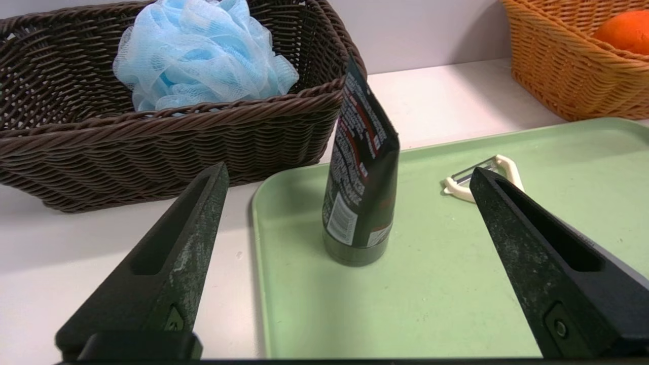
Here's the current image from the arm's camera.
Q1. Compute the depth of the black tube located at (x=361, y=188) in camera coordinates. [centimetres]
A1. 16.2 cm.

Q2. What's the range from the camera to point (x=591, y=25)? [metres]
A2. 0.412 m.

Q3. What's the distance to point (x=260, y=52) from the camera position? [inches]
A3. 9.4 in.

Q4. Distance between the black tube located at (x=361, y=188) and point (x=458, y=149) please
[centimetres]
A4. 18.2 cm.

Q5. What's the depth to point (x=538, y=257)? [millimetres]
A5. 83 mm.

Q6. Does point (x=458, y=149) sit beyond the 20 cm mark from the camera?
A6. Yes.

